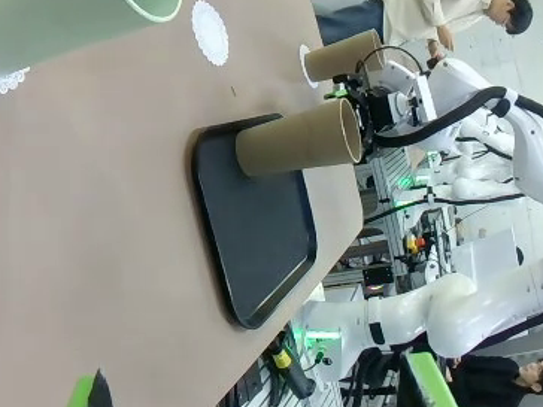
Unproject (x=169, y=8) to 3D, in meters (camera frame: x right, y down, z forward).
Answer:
(-0.066, -0.128, 0.334)

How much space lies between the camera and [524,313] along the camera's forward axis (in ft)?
3.32

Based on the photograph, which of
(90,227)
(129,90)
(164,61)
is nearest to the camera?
(90,227)

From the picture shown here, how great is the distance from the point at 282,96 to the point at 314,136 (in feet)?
0.96

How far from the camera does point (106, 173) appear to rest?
48.6 cm

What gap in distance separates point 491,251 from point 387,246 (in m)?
0.58

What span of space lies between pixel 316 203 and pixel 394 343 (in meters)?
0.41

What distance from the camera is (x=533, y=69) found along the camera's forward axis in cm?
486.4

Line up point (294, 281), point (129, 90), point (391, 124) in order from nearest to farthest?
1. point (129, 90)
2. point (294, 281)
3. point (391, 124)

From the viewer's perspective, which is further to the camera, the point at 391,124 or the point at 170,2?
the point at 391,124

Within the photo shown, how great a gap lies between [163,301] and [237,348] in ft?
0.52

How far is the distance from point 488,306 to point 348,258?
200.0cm

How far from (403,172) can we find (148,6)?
2.84m

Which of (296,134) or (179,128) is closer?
(179,128)

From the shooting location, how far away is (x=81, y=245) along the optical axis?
1.449ft

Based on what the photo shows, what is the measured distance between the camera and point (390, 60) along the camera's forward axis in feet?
2.94

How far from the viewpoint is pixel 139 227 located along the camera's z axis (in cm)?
52.0

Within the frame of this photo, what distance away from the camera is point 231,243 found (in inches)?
26.78

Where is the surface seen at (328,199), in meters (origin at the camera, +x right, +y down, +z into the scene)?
(0.116, -0.009, 1.084)

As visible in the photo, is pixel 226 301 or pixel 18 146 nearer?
pixel 18 146

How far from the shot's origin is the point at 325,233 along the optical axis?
3.394 feet

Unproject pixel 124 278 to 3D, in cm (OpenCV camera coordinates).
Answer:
(-13.6, 7.0, 48.7)

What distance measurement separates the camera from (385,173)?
2.79 meters
